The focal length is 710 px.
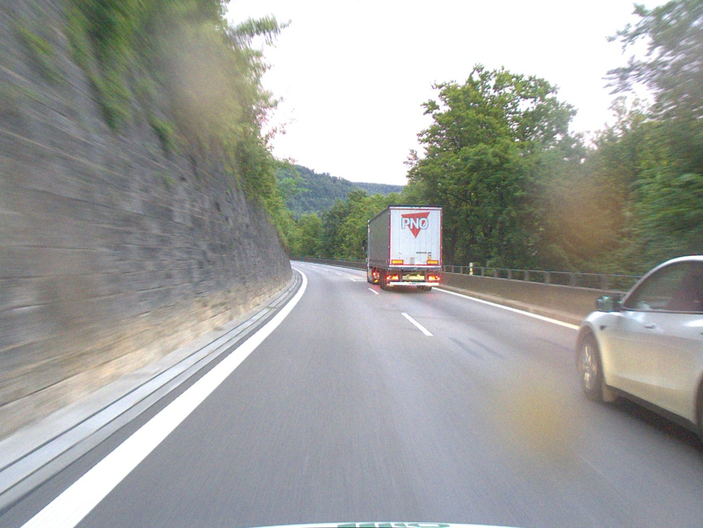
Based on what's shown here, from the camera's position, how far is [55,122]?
329 inches

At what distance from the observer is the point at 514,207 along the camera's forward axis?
155 feet

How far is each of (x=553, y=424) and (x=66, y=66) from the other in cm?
724

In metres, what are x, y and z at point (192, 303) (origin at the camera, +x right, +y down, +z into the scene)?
(-2.95, 0.69, 13.18)

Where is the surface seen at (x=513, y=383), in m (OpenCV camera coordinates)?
(2.05, 1.44, 8.96)

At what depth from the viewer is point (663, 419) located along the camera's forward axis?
6.92m

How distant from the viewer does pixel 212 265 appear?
16.1m

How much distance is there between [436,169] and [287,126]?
105ft

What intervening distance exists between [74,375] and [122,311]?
2.00 metres

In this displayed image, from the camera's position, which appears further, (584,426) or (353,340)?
(353,340)

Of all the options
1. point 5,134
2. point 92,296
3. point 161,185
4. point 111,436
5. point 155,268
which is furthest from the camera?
point 161,185

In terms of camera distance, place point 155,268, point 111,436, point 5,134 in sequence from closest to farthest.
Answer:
point 111,436 < point 5,134 < point 155,268

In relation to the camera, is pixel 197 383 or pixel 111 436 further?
pixel 197 383

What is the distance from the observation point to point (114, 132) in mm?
10707

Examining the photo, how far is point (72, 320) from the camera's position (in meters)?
7.59

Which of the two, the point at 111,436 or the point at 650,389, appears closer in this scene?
the point at 111,436

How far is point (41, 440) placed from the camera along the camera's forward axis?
19.0 feet

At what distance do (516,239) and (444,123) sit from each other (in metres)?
14.7

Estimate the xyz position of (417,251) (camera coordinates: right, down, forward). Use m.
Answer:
(3.05, -0.57, 32.71)

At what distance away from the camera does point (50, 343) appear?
270 inches

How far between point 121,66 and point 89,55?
2049 mm

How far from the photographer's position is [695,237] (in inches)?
985

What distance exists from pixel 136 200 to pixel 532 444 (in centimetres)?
741
